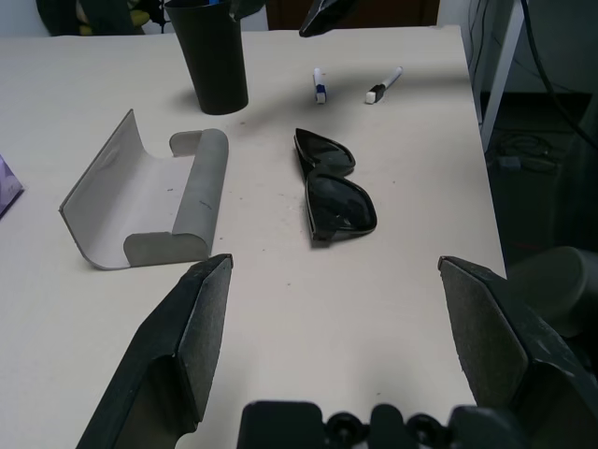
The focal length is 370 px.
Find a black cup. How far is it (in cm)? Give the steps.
Pixel: (208, 35)
Endpoints: (186, 61), (241, 42)
Size in pixels = √((241 − 186)² + (61 − 42)²) = 58 px
True size ≈ 6.2 cm
Depth = focal length × true size ÷ size in pixels = 370 × 6.2 ÷ 58 = 39.6 cm
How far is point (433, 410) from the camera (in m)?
0.159
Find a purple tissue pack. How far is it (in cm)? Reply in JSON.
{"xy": [11, 187], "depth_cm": 31.5}
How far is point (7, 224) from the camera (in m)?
0.298
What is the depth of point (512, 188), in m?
1.395
